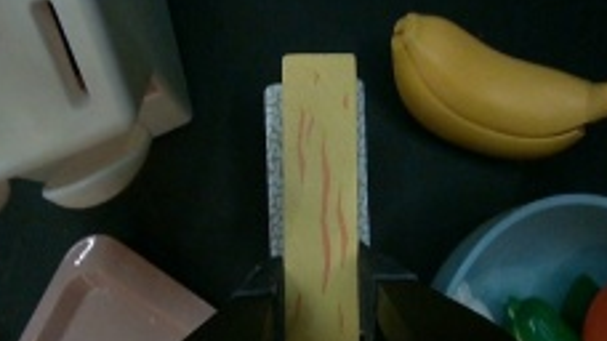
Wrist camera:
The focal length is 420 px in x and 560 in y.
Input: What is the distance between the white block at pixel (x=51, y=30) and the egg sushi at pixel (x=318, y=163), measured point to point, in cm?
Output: 7.2 centimeters
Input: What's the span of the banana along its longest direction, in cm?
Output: 8.3 centimeters
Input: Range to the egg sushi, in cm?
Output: 12.6 centimeters
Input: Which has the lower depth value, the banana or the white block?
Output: The white block
